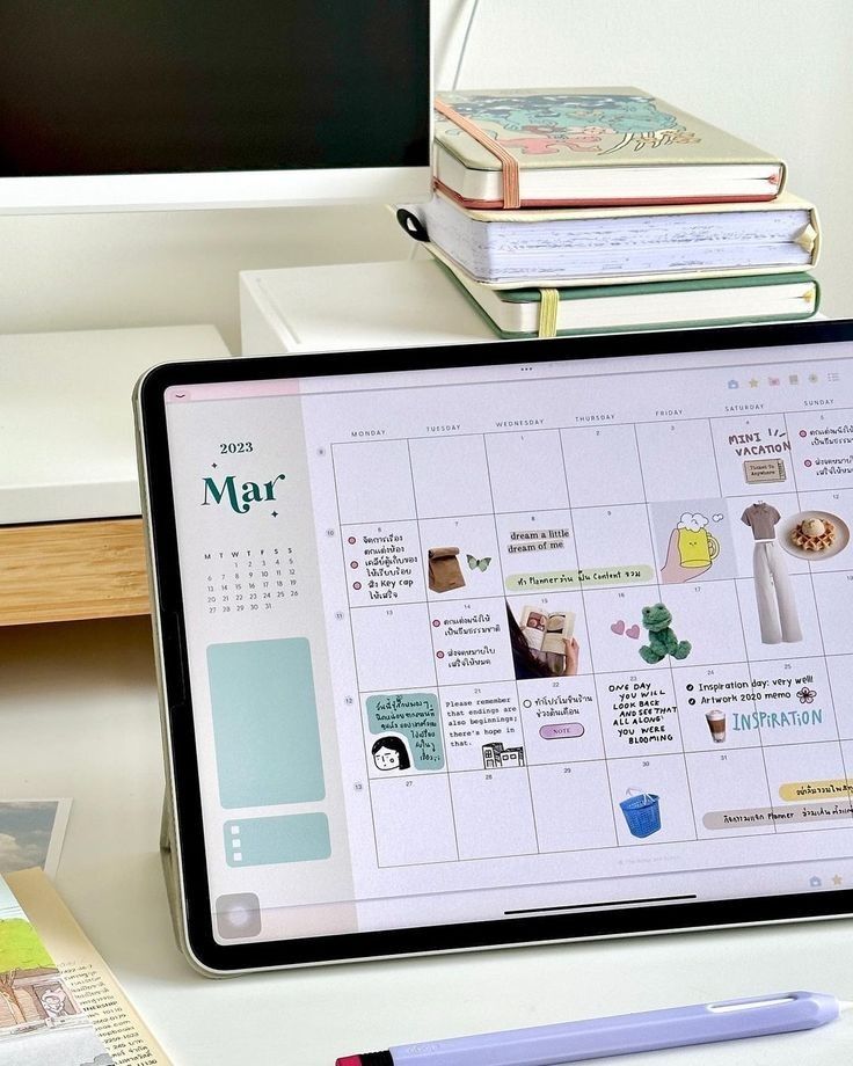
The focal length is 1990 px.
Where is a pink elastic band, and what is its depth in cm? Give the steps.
Pixel: (489, 147)
Edges: (439, 100), (520, 205)
Apparent size = sqrt((520 - 439)^2 + (205 - 100)^2) = 133 px
True size ≈ 5.6 cm
Distance = focal length * true size / apparent size = 1990 * 5.6 / 133 = 83.8 cm
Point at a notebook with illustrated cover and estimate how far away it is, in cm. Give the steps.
Pixel: (591, 151)
Edges: (435, 137), (782, 165)
Apparent size = sqrt((782 - 435)^2 + (165 - 137)^2) = 348 px
True size ≈ 15.0 cm
Distance = focal length * true size / apparent size = 1990 * 15.0 / 348 = 85.8 cm
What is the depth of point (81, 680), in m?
0.85
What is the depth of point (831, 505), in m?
0.70
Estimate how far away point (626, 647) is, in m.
0.68
